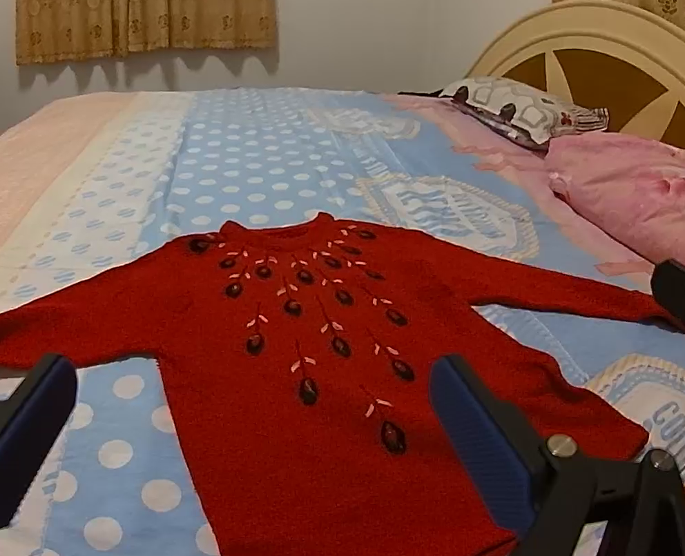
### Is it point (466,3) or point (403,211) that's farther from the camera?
Point (466,3).

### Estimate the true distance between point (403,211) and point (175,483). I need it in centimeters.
56.8 cm.

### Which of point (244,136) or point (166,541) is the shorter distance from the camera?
Point (166,541).

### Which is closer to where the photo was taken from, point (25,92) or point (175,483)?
Point (175,483).

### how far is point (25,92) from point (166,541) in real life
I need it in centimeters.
268.7 cm.

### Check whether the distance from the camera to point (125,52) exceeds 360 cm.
No.

